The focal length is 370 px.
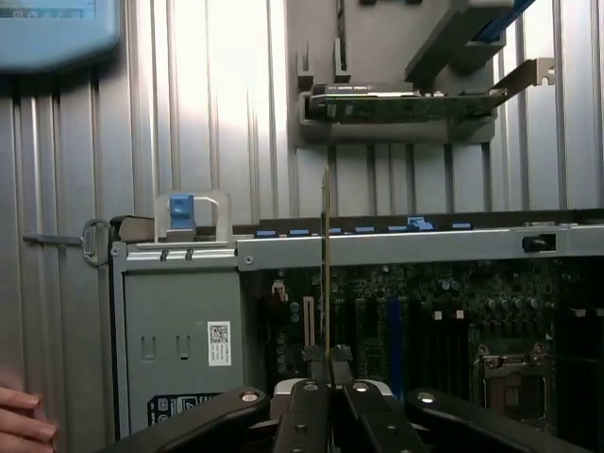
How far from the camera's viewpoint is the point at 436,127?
1.233 ft

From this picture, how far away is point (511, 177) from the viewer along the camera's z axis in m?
0.380

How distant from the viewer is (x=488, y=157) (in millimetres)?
380

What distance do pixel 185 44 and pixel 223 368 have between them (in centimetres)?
32.2

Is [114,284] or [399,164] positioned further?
[399,164]

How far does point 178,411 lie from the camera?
21.2cm

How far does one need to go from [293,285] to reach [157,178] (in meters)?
0.174

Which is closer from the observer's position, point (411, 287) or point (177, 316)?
point (177, 316)

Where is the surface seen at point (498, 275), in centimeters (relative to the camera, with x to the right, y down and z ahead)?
(19.3, 4.3, 36.1)

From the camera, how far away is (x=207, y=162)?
374 millimetres

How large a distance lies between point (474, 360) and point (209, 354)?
10.68 inches

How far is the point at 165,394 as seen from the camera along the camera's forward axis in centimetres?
21.2

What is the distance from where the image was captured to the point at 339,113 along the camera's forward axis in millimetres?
329

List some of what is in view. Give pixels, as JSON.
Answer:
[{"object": "ram", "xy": [326, 256]}]

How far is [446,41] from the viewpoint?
29.4cm

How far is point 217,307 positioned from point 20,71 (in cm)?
31.0

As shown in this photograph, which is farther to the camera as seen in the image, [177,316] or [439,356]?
[439,356]

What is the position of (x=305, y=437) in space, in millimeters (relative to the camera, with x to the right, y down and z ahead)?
(1, 43, 77)
